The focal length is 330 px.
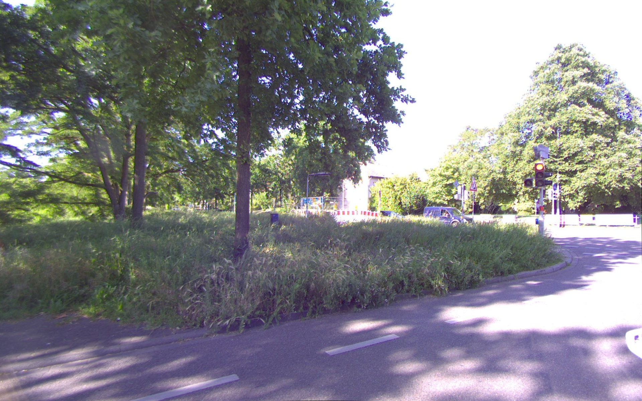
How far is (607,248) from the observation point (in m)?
12.5

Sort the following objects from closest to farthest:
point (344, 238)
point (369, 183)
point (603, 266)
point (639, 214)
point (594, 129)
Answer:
point (344, 238), point (603, 266), point (594, 129), point (639, 214), point (369, 183)

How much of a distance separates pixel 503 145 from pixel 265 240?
1221 inches

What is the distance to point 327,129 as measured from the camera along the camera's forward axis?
29.0 feet

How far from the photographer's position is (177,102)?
376 centimetres

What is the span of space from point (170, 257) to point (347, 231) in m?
5.44

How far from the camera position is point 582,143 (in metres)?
27.6

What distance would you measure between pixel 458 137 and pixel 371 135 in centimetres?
5612

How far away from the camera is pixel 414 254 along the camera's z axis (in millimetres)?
7010

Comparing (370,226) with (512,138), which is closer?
(370,226)

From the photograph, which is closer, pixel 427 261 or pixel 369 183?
pixel 427 261

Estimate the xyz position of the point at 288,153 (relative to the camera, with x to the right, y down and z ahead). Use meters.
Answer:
(-4.46, -6.10, 41.99)

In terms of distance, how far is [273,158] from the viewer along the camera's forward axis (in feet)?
145

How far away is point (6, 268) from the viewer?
16.8 ft

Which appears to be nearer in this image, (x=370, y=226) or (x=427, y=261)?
(x=427, y=261)

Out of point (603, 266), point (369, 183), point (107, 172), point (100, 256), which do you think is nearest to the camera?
point (100, 256)

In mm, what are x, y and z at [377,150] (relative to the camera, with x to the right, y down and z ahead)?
(1163, -1101, 7146)

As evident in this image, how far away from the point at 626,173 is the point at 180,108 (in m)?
32.6

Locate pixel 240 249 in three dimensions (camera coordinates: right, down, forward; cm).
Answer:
(-159, 85, 630)

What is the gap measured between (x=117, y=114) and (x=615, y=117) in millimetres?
38757

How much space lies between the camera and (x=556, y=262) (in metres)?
9.02

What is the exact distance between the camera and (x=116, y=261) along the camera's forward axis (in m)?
5.46

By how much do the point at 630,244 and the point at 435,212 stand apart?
47.6 ft
